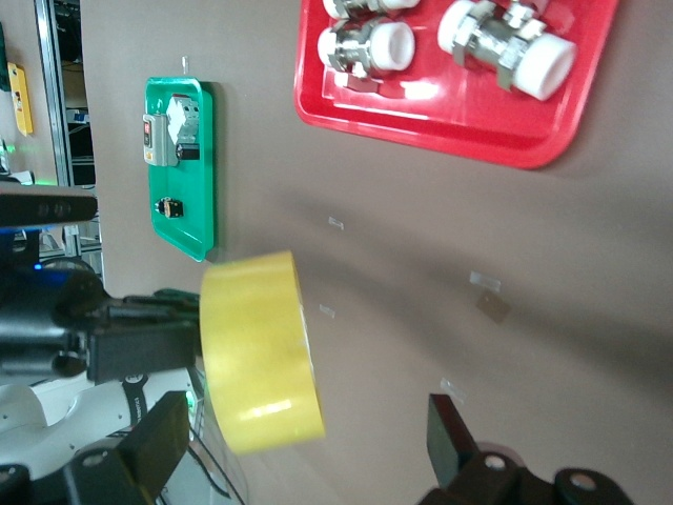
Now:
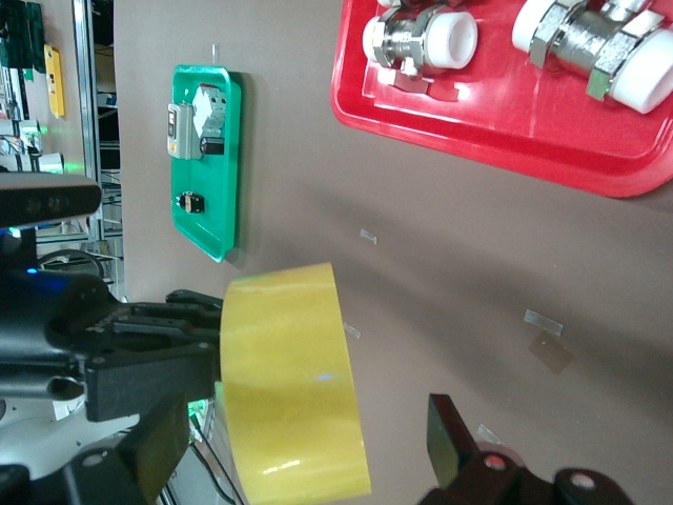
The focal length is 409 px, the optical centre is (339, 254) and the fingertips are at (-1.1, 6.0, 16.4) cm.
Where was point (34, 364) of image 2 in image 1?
[40, 343]
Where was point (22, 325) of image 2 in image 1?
[31, 310]
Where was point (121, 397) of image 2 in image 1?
[117, 362]
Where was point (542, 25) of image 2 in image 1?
[459, 32]
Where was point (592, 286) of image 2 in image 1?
[519, 246]
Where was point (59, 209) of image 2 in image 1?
[62, 215]
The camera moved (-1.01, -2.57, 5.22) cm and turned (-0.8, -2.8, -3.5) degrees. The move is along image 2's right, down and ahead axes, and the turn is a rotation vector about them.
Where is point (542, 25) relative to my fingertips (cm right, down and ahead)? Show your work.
In image 1: (459, 32)
Lens distortion: small
Without the rotation = (459, 32) rotated by (0.8, 2.8, 3.5) degrees = (496, 29)
Disparity in x = 496 - 542 = -46 px
Pixels from centre = 496 - 339 = 157 px
Depth = (focal length * move right - pixels from centre * move ahead) / disparity = (409 * (-1.01) - 157 * 5.22) / (-46) = (-413.09 - 819.54) / (-46) = -1232.63 / (-46) = 26.8 cm
Right of the camera: about 13.5 cm
Down from the camera: about -15.2 cm
Offset = (right, down, depth) - fingertips = (13.5, -15.2, 26.8) - (-1.1, 6.0, 16.4) = (14.6, -21.2, 10.4) cm
Between the fingers? no
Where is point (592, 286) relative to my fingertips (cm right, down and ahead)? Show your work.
In image 1: (519, 246)
Lens distortion: small
Without the rotation = (519, 246) rotated by (0.8, 2.8, 3.5) degrees = (544, 252)
Disparity in x = 544 - 592 = -48 px
Pixels from centre = 544 - 339 = 205 px
Depth = (focal length * move right - pixels from centre * move ahead) / disparity = (409 * (-1.01) - 205 * 5.22) / (-48) = (-413.09 - 1070.1) / (-48) = -1483.19 / (-48) = 30.9 cm
Right of the camera: about 19.4 cm
Down from the camera: about 2.5 cm
Offset = (right, down, depth) - fingertips = (19.4, 2.5, 30.9) - (-1.1, 6.0, 16.4) = (20.5, -3.5, 14.5) cm
Between the fingers? no
